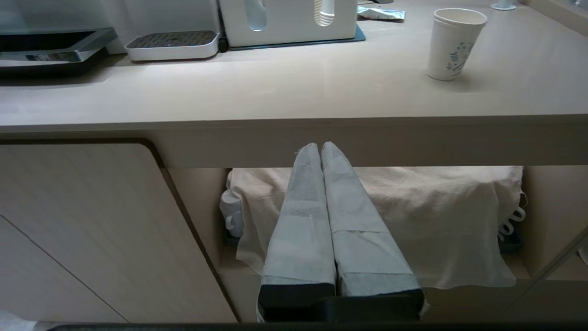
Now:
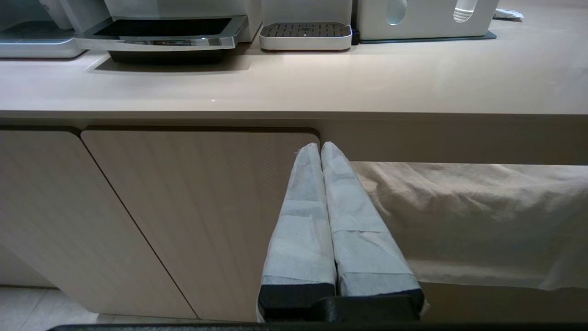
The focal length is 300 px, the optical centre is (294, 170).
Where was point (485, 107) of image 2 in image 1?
[298, 112]
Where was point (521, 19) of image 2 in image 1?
[402, 20]
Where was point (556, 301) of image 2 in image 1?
[462, 298]
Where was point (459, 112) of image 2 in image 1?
[269, 119]
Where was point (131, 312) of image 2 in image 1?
[65, 319]
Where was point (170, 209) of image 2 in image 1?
[48, 219]
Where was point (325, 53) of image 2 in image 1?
[189, 61]
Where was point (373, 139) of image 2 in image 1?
[203, 146]
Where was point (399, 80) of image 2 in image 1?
[238, 88]
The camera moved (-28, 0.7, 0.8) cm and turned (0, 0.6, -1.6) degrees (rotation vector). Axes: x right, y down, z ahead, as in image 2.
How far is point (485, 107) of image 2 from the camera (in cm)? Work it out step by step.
Match in image 1: (298, 112)
Lens distortion: small
Corrected for the turn = (298, 112) rotated by (0, -0.6, 1.6) degrees = (296, 112)
Shift in x = 296 - 485 = -189 px
Pixels from centre = 296 - 294 = 2 px
Depth = (focal length * move right - pixels from centre * move ahead) / shift = (300 * (-28) - 2 * 0.8) / (-189) = (-8400 - 1.6) / (-189) = -8401.6 / (-189) = 44.5 cm
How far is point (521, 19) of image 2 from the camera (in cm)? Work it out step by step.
Match in image 1: (402, 20)
Lens distortion: small
Corrected for the turn = (402, 20) rotated by (0, -0.6, 1.6) degrees = (403, 24)
Shift in x = 403 - 521 = -118 px
Pixels from centre = 403 - 294 = 109 px
Depth = (focal length * move right - pixels from centre * move ahead) / shift = (300 * (-28) - 109 * 0.8) / (-118) = (-8400 - 87.2) / (-118) = -8487.2 / (-118) = 71.9 cm
